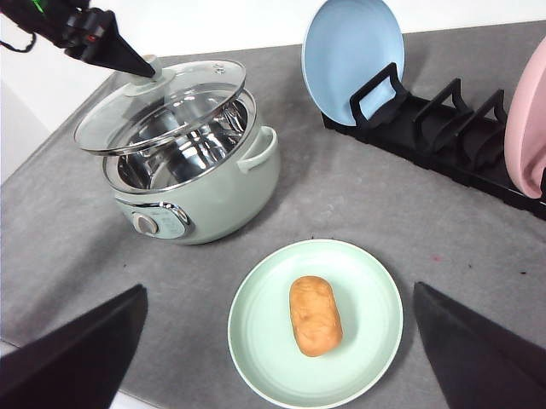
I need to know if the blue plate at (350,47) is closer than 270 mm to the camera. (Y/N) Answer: N
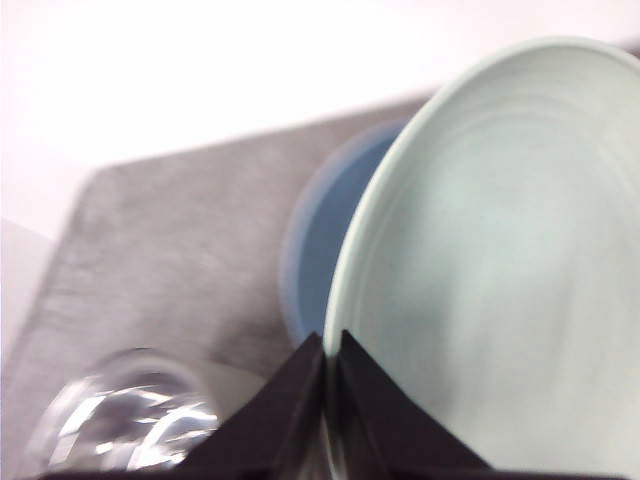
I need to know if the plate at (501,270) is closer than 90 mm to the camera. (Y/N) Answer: N
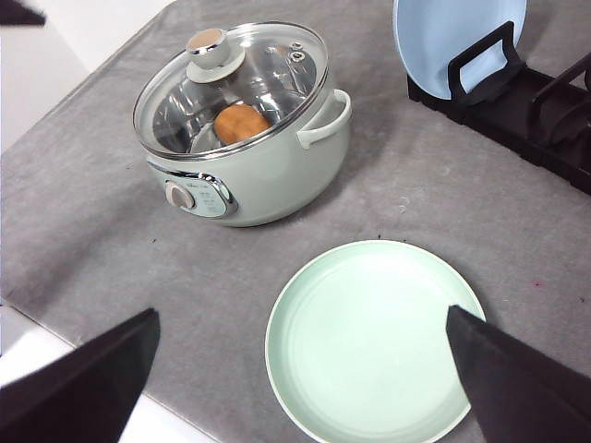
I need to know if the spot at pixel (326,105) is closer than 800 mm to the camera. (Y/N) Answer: Y
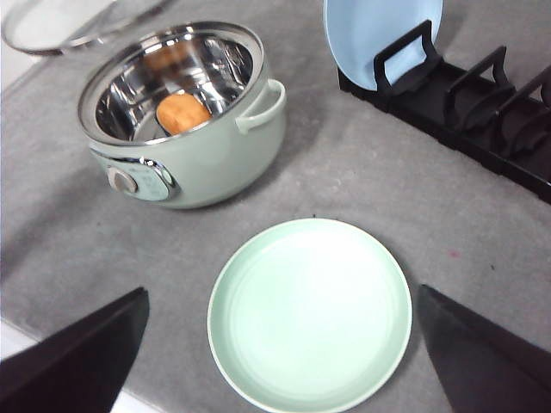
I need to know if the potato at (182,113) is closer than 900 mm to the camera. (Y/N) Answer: Y
